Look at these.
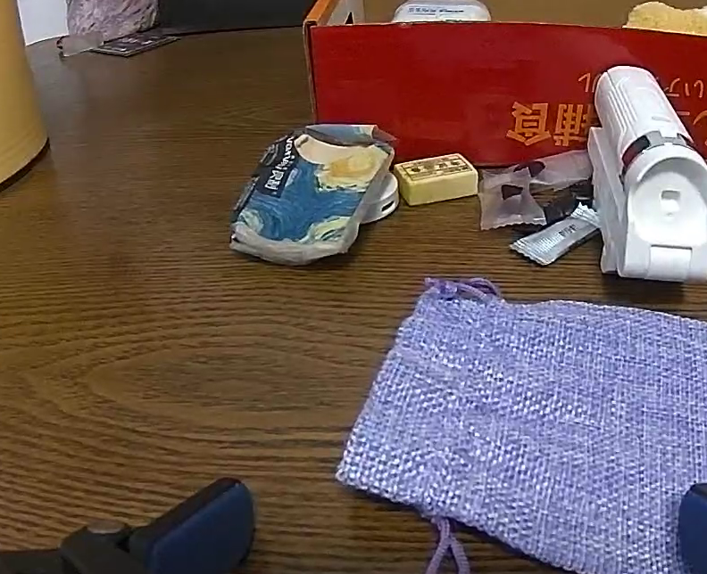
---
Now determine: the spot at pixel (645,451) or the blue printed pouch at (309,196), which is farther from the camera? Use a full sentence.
Seen from the camera, of the spot at pixel (645,451) and the blue printed pouch at (309,196) the further one is the blue printed pouch at (309,196).

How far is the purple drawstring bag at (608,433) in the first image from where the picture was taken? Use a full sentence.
Looking through the camera, the purple drawstring bag at (608,433) in the first image is about 155mm away.

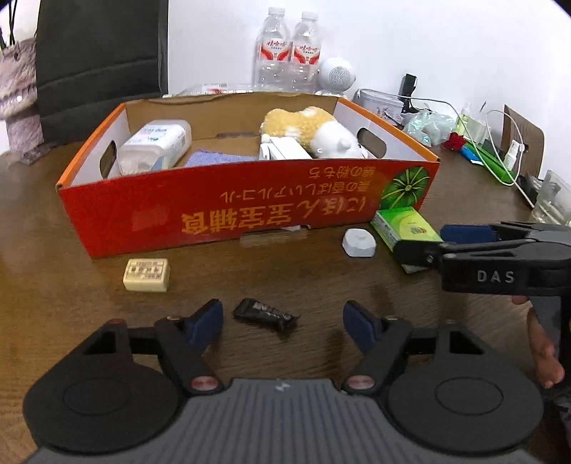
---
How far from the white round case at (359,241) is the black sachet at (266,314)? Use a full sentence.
A straight line from the black sachet at (266,314) to the white round case at (359,241) would be 100mm long.

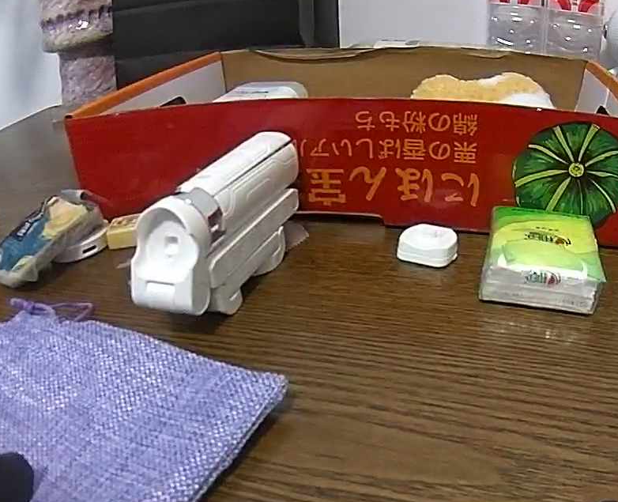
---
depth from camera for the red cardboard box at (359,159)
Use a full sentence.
The red cardboard box at (359,159) appears at a camera distance of 295mm.

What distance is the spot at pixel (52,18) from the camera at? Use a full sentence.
In this image, the depth of the spot at pixel (52,18) is roughly 671mm.

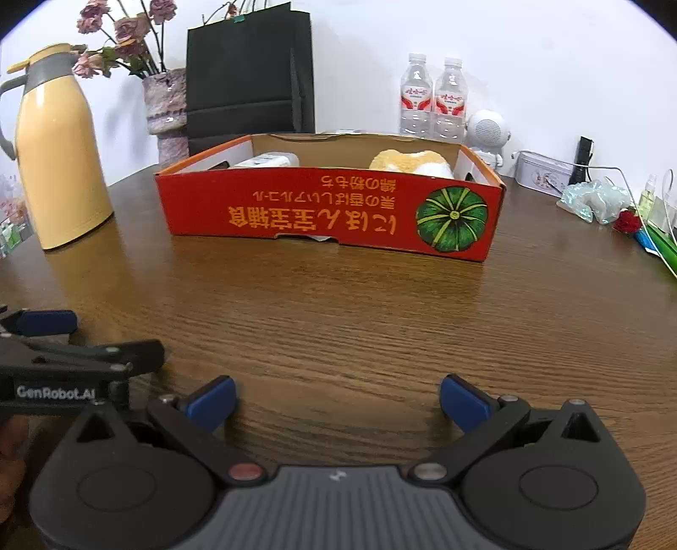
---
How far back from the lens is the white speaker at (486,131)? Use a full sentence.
The z-distance from the camera to the white speaker at (486,131) is 452mm.

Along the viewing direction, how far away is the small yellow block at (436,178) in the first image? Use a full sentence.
The image puts the small yellow block at (436,178) in the first image at a depth of 272mm.

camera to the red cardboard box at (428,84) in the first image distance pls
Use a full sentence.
The camera is separated from the red cardboard box at (428,84) in the first image by 282mm.

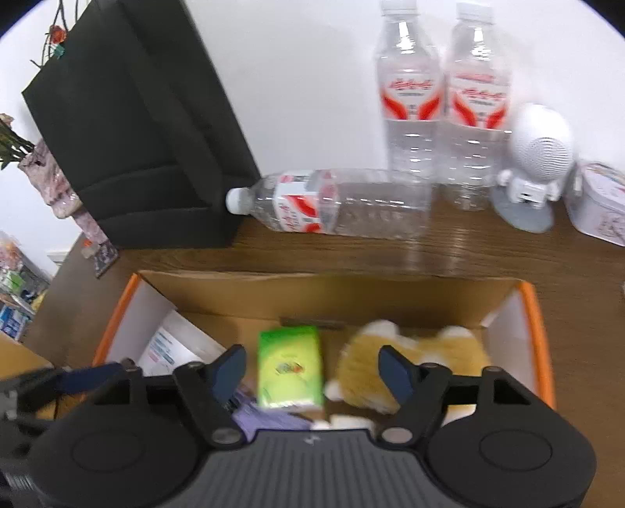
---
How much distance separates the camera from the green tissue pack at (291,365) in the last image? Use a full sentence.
The green tissue pack at (291,365) in the last image lies at roughly 209mm from the camera.

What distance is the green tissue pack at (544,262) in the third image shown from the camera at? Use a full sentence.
The green tissue pack at (544,262) in the third image shown lies at roughly 227mm from the camera.

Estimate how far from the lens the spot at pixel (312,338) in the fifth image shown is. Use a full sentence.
From the lens, the spot at pixel (312,338) in the fifth image shown is about 220mm away.

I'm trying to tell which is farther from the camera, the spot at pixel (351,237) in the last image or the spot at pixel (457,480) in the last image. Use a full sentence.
Measured from the camera, the farther of the spot at pixel (351,237) in the last image and the spot at pixel (457,480) in the last image is the spot at pixel (351,237) in the last image.

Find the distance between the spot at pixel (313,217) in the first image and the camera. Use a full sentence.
The camera sees the spot at pixel (313,217) in the first image at a depth of 242mm.

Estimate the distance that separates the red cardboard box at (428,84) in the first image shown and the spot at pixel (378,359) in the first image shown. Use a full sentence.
The estimated distance from the spot at pixel (378,359) in the first image shown to the red cardboard box at (428,84) in the first image shown is 139mm.

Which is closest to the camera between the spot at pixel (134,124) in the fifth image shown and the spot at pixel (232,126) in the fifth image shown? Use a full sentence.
Between the spot at pixel (232,126) in the fifth image shown and the spot at pixel (134,124) in the fifth image shown, the nearer to the camera turns out to be the spot at pixel (134,124) in the fifth image shown.

